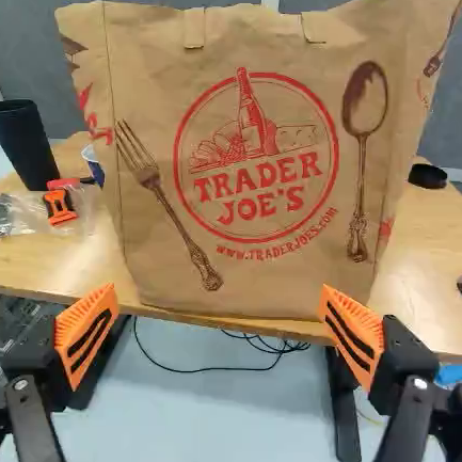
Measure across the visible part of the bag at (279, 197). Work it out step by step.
Physical size ≈ 32.5 cm
Endpoints: (263, 7), (290, 317)
Size in the image = √((290 − 263)² + (317 − 7)²) = 311 px
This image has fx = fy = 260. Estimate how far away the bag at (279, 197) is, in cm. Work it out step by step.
Distance from the camera = focal length × physical size ÷ size in the image = 260 × 32.5 ÷ 311 = 27.2 cm
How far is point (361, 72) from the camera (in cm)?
22.4
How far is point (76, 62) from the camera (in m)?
0.242
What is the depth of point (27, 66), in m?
0.769
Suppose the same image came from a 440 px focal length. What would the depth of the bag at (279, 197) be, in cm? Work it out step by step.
Distance from the camera = focal length × physical size ÷ size in the image = 440 × 32.5 ÷ 311 = 46.0 cm
